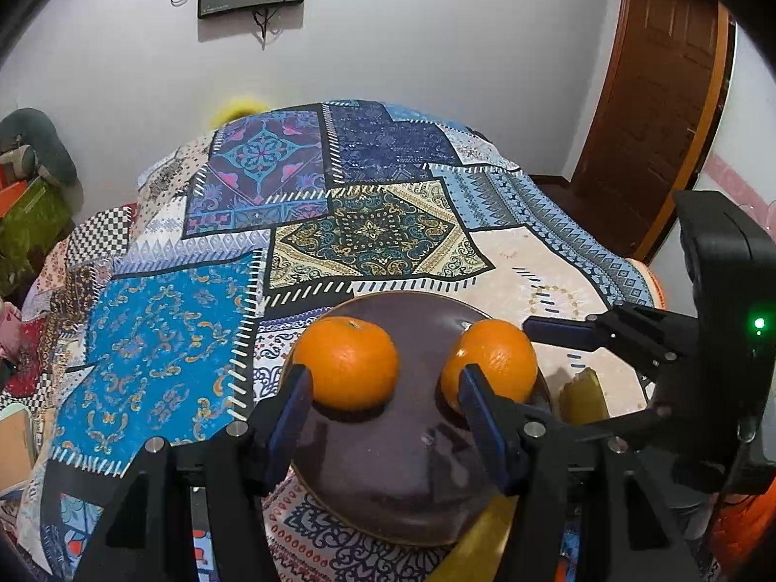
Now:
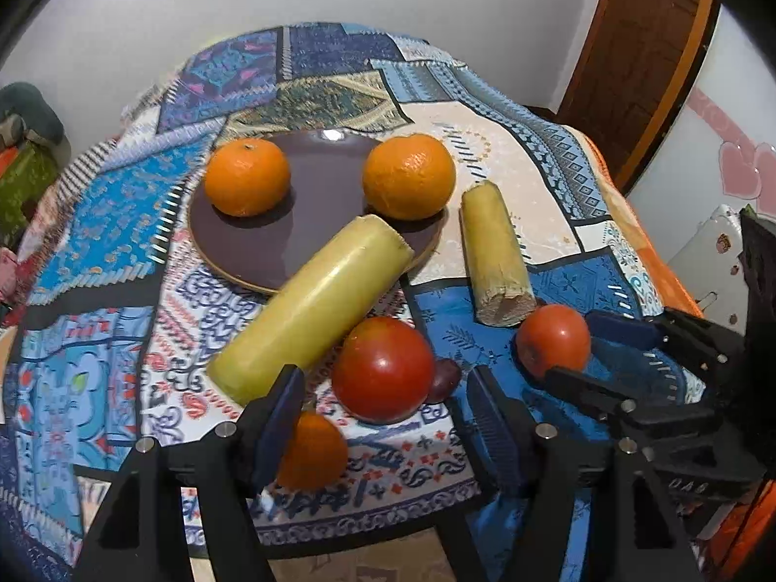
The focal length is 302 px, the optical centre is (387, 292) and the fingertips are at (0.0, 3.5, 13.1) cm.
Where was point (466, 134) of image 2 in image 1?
[553, 291]
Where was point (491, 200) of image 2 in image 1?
[594, 399]
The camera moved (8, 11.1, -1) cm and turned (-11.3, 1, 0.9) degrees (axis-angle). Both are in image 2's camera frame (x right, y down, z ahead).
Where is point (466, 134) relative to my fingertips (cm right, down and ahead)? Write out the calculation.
Match in image 1: (553, 291)
Lens distortion: too large to triangulate
Depth ≈ 28.2 cm
Right of the camera ≈ 8.3 cm
Down from the camera ≈ -16.8 cm
From the fingertips = (right, down, depth) − fingertips = (8.3, -16.8, 28.2) − (0.0, 3.5, 13.1) = (8.3, -20.3, 15.1) cm
If I closed now, would that point be between the fingertips? no
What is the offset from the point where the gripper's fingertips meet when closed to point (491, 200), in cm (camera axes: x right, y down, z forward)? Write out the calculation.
Match in image 1: (594, 399)
Lens distortion: too large to triangulate
Depth ≈ 20.6 cm
Right of the camera ≈ 7.6 cm
Down from the camera ≈ -6.8 cm
From the fingertips = (right, down, depth) − fingertips = (7.6, -6.8, 20.6) − (0.0, 3.5, 13.1) = (7.6, -10.3, 7.5) cm
If I closed now, would that point be between the fingertips? no
